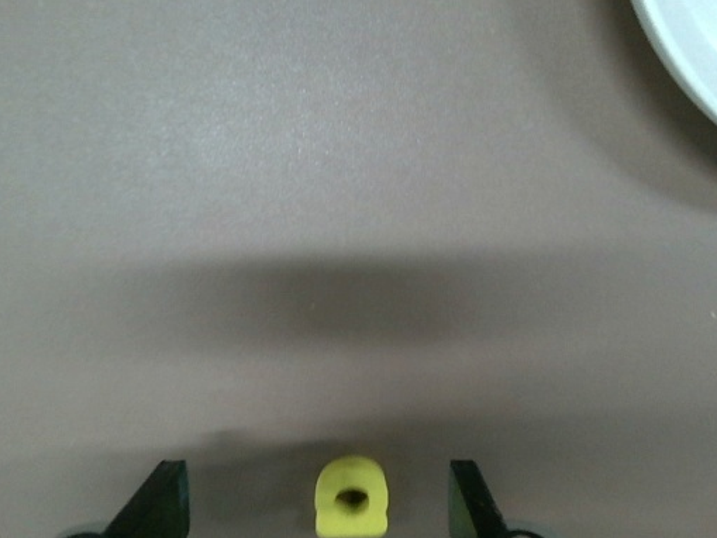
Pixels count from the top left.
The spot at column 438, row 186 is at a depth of 17.8 cm.
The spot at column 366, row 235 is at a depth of 17.8 cm.
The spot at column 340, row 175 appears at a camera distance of 17.5 cm.
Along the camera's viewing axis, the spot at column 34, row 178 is 16.8 cm out.
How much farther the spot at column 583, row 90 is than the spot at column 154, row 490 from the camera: 4.5 cm.
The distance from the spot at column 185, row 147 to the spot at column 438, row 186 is 8.2 cm.
